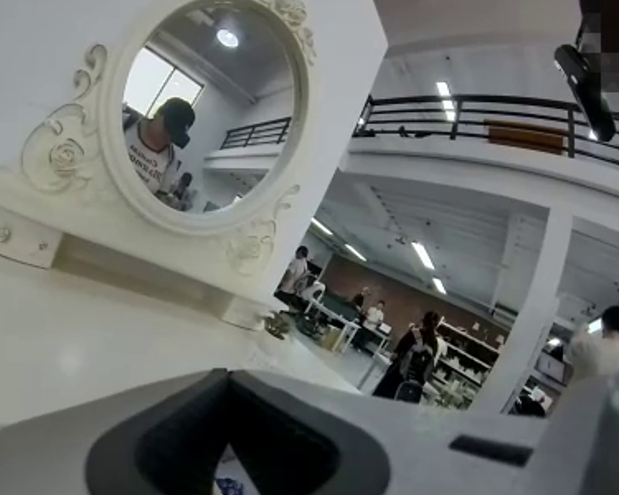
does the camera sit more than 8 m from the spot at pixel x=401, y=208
No.
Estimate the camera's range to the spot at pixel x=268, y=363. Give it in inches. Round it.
18 in.
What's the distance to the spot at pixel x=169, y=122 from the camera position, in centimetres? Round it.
47 cm.
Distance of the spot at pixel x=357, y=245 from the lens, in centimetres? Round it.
536 cm.
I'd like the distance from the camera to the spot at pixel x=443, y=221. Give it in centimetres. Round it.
386 cm.
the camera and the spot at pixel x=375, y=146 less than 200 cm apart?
No.
